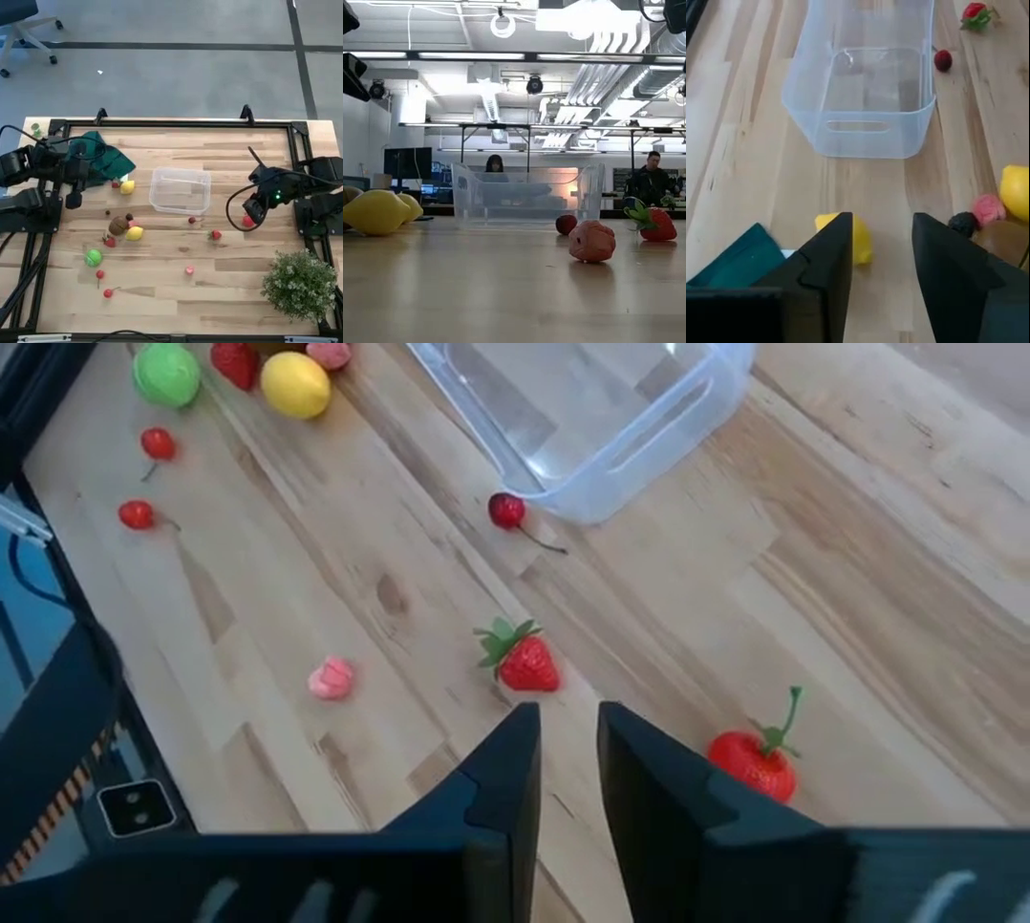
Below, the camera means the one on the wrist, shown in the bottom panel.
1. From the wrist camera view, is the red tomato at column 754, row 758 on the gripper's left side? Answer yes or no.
No.
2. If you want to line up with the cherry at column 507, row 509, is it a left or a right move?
Left, as far as I can tell.
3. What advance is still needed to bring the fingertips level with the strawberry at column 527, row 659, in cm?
Estimated 16.9 centimeters.
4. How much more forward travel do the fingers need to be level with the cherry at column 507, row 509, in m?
Looks like 0.219 meters.
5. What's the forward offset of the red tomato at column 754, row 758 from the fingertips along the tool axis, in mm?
I'd say 110 millimeters.
